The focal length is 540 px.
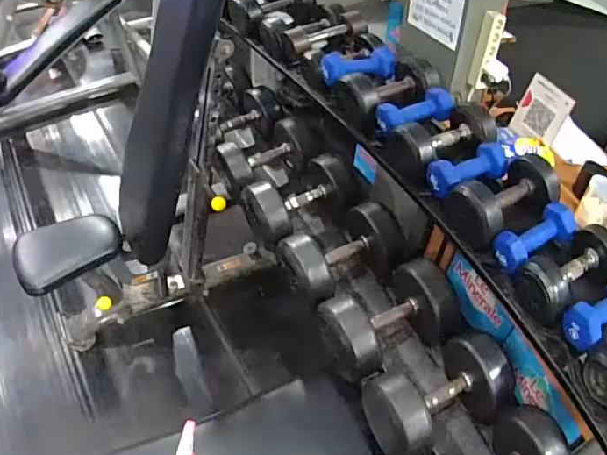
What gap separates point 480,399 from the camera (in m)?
1.09

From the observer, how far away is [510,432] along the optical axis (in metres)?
0.99

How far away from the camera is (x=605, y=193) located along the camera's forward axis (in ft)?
4.18

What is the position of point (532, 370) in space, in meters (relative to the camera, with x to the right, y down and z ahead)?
(0.859, 0.469, 1.811)

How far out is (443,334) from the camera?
1.20m

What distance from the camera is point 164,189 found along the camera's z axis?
1411 millimetres

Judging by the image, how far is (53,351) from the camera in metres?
1.79

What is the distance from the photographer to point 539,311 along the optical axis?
1.00 meters

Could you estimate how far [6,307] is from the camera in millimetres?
1916

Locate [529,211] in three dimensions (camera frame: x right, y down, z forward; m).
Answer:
(0.511, -0.055, 1.149)

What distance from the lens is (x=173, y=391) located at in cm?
171.7
